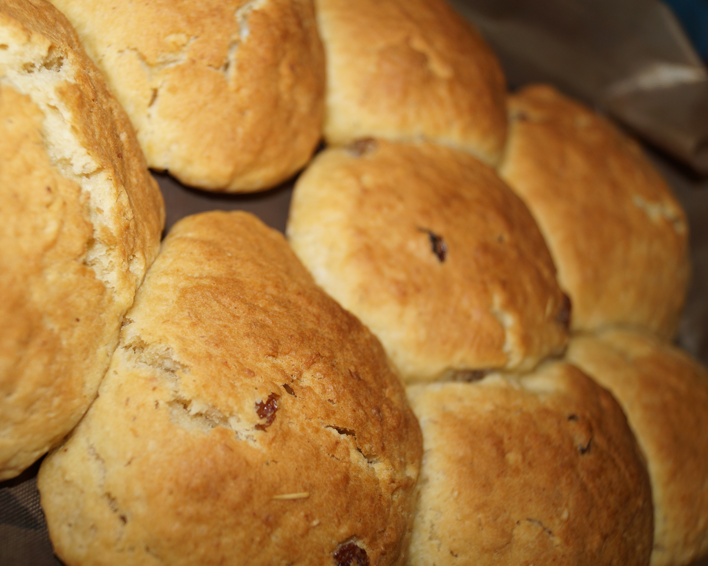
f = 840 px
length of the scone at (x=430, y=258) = 7.2cm.
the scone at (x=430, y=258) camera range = 19.3cm.
